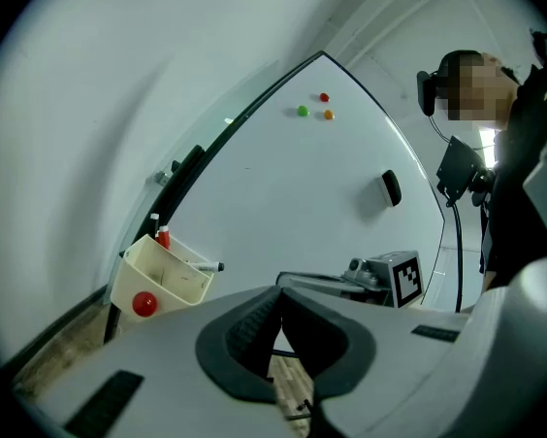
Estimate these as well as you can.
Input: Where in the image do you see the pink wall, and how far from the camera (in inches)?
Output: I don't see any pink wall in this image.
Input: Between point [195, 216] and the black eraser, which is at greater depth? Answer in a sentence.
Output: Between point [195, 216] and the black eraser, the more distant from the lens is the black eraser.
